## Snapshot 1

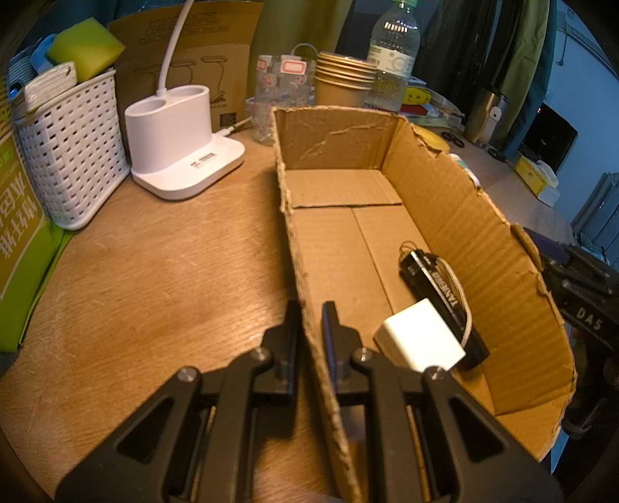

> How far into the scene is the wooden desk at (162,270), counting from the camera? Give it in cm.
~13.5 centimeters
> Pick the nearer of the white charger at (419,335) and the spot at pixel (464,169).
the white charger at (419,335)
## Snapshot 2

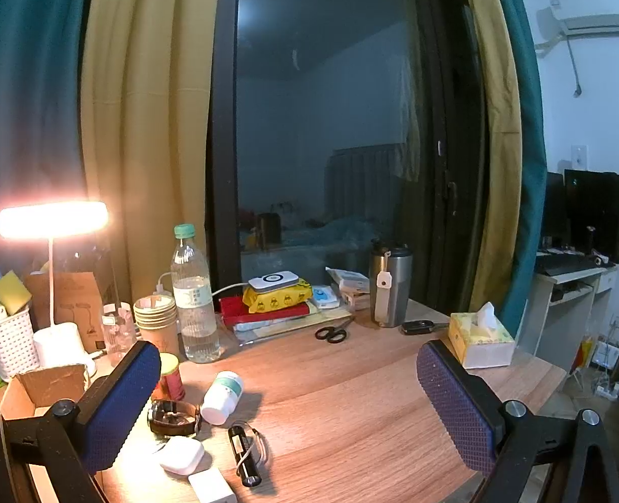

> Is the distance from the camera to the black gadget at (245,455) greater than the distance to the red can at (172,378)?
no
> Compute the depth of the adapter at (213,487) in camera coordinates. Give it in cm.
~22.9 centimeters
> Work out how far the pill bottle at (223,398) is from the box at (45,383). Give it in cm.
~24.5 centimeters
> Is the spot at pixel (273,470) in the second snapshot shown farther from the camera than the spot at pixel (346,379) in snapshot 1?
yes
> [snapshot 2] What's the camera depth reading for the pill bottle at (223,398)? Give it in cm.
~35.2 centimeters
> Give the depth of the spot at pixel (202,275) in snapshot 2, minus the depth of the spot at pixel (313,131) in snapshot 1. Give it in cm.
27.9 centimeters
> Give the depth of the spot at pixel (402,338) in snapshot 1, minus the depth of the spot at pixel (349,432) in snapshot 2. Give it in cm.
-23.4 centimeters
